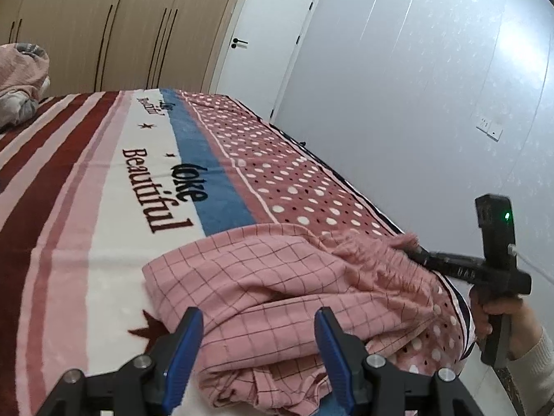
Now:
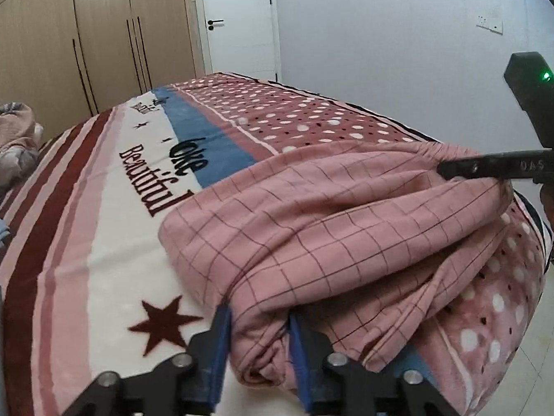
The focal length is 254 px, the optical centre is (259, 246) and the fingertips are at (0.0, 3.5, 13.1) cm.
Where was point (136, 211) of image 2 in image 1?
[138, 222]
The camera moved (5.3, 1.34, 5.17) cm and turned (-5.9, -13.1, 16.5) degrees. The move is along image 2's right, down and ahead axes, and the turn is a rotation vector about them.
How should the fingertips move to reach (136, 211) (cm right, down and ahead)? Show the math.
In image 1: (138, 222)
Lens distortion: significant, but it mostly cancels in the depth
With the camera's turn undone = (138, 222) rotated by (5.9, 13.1, -16.5) degrees = (197, 224)
Disparity in x = 197 - 136 = 61 px
Pixels from centre = 197 - 259 = -62 px
Depth = (focal length · move right - pixels from centre · move ahead) / disparity = (254 · 5.3 - (-62) · 5.17) / 61 = (1346.2 - (-320.54)) / 61 = 1666.74 / 61 = 27.3 cm
Right of the camera ≈ -14.4 cm
Down from the camera ≈ -4.2 cm
From the fingertips = (right, down, depth) - fingertips = (-14.4, -4.2, 27.3) - (0.0, 3.5, 13.1) = (-14.4, -7.7, 14.2) cm
Between the fingers? no
